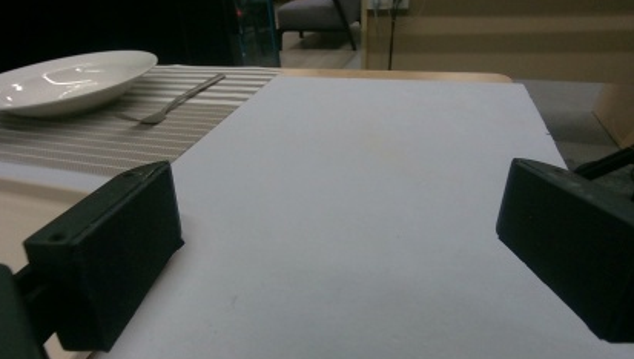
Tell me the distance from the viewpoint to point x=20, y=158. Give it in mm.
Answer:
306
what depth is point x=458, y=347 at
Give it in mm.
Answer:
136
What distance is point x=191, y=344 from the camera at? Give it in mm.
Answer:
148
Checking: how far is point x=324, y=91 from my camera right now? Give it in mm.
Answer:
396
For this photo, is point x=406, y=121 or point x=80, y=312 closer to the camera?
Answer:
point x=80, y=312
